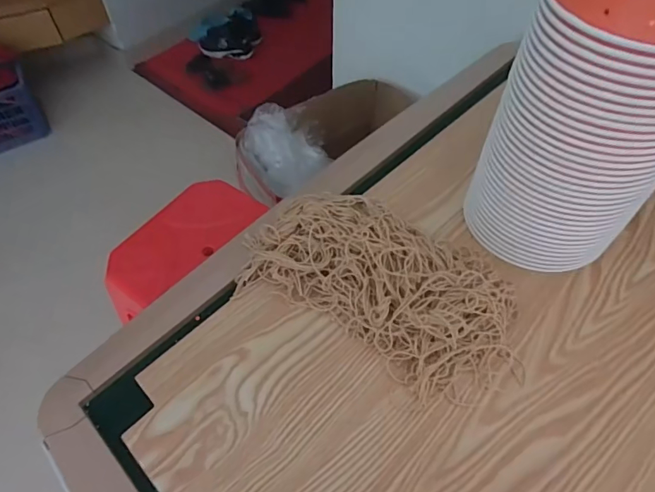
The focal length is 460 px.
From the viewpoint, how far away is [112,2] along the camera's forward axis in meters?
1.922

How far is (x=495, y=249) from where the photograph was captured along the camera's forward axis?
0.564 metres

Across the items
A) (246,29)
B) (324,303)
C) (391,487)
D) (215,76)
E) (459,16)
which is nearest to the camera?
(391,487)

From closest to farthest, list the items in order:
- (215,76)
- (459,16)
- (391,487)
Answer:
(391,487)
(459,16)
(215,76)

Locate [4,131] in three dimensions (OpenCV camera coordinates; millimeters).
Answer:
(-1236, -435, 1674)

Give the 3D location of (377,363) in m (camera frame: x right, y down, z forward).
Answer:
(0.048, 0.119, 0.473)

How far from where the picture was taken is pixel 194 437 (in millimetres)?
430

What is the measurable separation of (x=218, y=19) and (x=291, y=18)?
360 mm

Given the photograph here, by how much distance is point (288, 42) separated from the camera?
7.068 ft

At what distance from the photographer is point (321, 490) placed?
410mm

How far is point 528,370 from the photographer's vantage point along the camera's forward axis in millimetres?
476

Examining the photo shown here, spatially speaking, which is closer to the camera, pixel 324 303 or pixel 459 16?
pixel 324 303

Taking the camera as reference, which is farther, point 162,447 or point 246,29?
point 246,29

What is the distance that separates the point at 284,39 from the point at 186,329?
1.970 metres

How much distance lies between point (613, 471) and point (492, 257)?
0.754 ft

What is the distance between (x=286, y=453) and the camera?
426mm

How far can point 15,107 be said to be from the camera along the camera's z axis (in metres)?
1.654

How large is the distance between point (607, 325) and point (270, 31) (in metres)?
2.145

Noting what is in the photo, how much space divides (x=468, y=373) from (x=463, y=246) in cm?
15.7

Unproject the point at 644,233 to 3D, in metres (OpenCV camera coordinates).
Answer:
(0.363, -0.013, 0.576)

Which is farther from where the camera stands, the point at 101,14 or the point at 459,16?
the point at 101,14

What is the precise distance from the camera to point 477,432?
44.0 cm

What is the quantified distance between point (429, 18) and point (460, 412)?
91.6 cm
